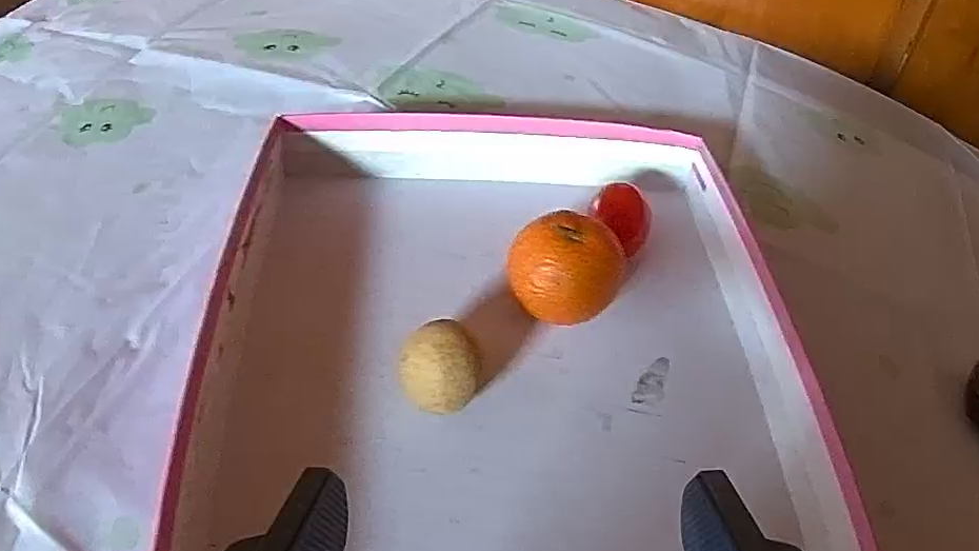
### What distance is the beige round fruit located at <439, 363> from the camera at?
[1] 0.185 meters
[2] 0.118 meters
1

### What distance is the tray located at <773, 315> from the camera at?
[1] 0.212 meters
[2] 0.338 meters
1

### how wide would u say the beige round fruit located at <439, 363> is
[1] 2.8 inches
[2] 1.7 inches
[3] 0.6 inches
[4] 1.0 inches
4

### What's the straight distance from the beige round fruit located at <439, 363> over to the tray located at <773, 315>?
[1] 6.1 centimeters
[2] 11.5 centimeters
2

